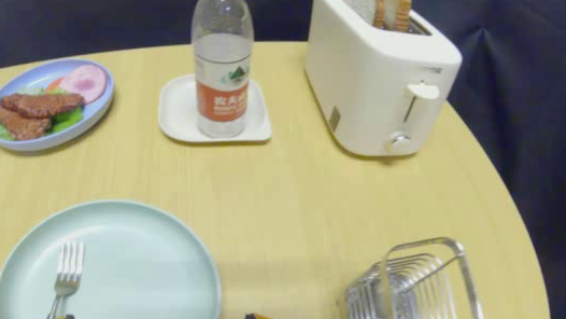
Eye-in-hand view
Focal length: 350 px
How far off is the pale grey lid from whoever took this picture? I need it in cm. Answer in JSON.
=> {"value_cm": null}
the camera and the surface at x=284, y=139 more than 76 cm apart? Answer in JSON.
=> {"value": false}
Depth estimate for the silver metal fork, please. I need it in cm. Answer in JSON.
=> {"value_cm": 25.6}
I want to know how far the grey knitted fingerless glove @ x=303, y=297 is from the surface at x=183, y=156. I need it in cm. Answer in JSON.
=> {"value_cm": null}
